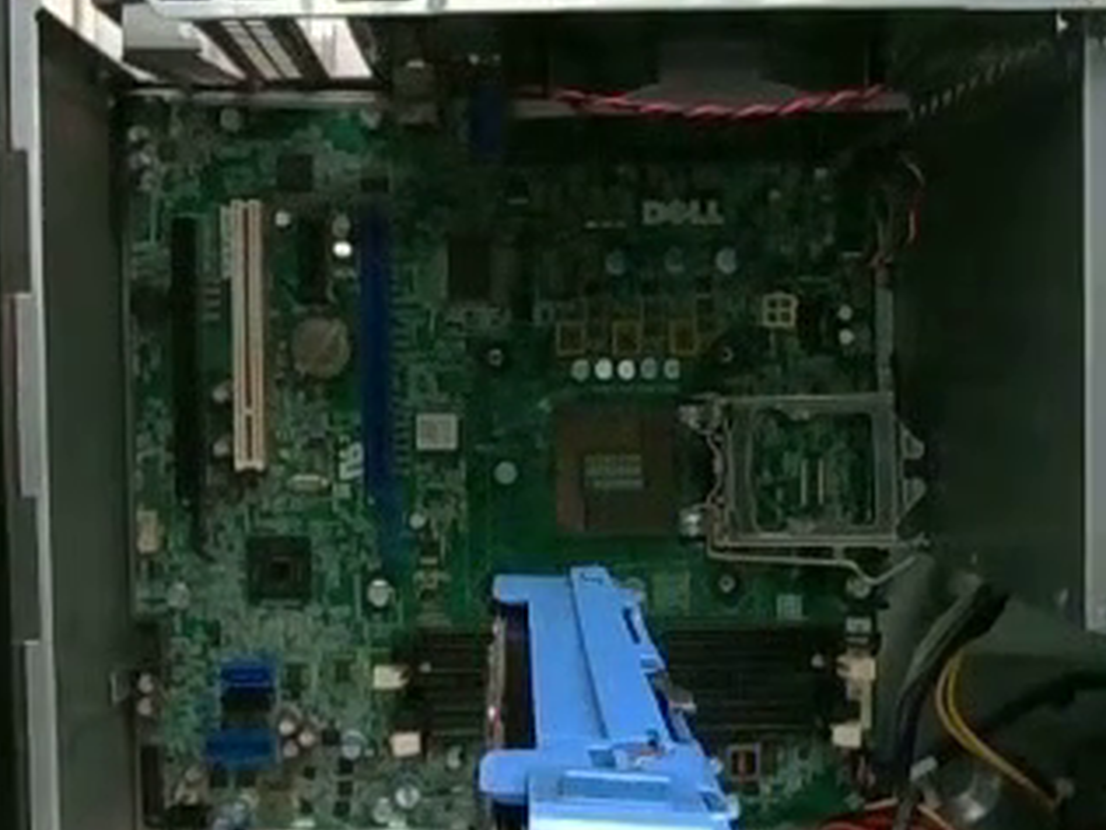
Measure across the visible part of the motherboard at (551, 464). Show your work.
True size ~ 24.6 cm
Edges: (134, 464), (908, 464)
Apparent size = 908 - 134 = 774 px
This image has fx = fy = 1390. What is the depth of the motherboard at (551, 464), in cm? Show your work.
Distance from the camera = focal length * true size / apparent size = 1390 * 24.6 / 774 = 44.2 cm
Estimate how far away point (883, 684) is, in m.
0.460
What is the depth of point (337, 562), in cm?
45.1
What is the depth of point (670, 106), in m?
0.300
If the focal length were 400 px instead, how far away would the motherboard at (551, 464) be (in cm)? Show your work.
Distance from the camera = focal length * true size / apparent size = 400 * 24.6 / 774 = 12.7 cm
